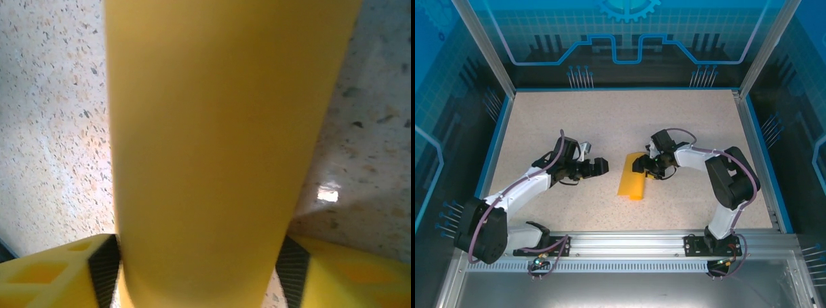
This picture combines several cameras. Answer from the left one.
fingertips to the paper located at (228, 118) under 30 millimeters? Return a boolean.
false
